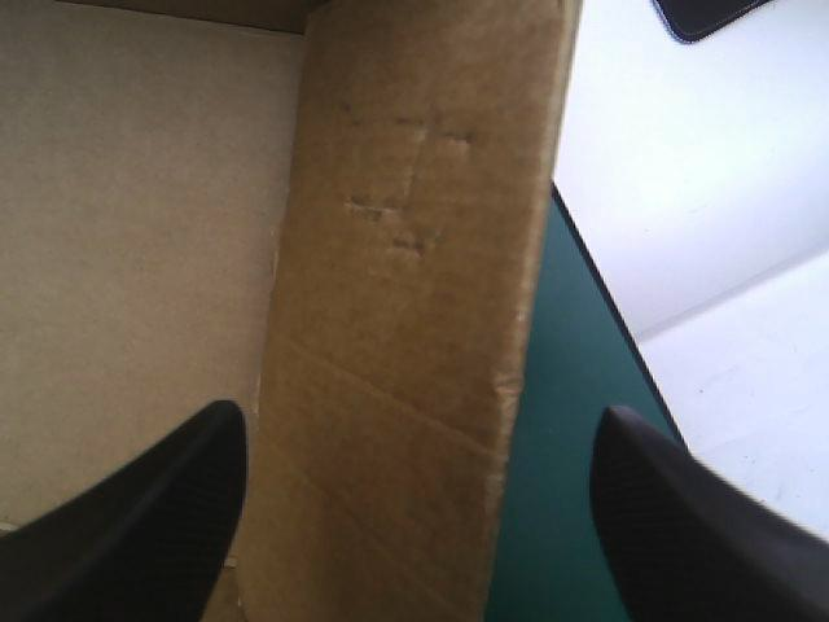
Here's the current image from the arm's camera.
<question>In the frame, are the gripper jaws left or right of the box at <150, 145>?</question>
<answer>right</answer>
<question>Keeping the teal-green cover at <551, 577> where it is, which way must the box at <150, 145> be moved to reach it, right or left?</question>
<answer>right</answer>
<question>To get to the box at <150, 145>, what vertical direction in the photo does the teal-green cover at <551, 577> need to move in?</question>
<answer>up</answer>
